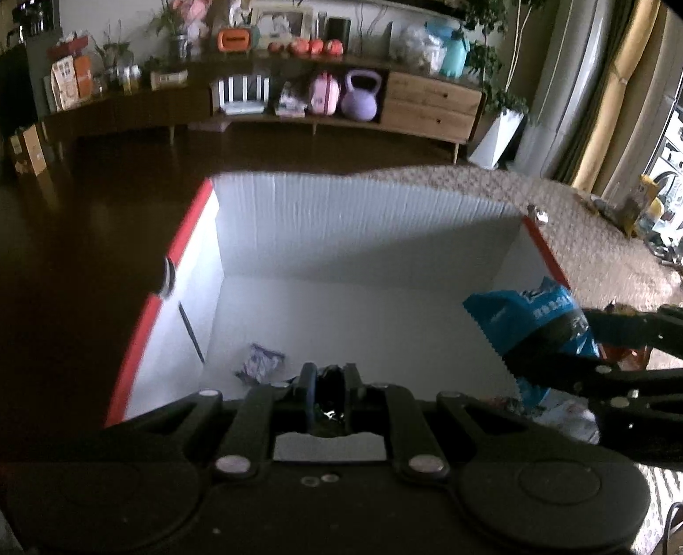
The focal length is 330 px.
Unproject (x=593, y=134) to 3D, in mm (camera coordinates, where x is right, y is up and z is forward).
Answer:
(1377, 798, 1271)

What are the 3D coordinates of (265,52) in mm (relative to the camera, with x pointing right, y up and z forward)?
(-365, 1120, 1314)

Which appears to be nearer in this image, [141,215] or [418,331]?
[418,331]

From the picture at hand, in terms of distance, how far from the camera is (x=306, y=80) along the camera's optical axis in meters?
1.495

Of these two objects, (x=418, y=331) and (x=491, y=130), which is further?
(x=491, y=130)

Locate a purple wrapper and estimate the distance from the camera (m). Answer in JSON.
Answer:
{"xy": [259, 368], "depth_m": 0.243}

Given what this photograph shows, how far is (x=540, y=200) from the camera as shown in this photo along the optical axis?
0.536 m

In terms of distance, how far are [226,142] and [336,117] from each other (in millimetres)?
594

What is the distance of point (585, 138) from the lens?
4.354 feet

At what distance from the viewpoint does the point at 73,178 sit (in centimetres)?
129.6

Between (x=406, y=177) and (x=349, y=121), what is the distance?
1.216m

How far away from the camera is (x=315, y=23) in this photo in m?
1.365

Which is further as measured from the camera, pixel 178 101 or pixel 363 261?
pixel 178 101

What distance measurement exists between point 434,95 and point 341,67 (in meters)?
0.478

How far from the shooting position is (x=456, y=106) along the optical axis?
4.745ft

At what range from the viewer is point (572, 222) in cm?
51.0

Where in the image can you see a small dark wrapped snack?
(327, 401)

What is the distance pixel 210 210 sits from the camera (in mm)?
238

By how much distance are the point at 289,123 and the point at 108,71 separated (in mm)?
1211
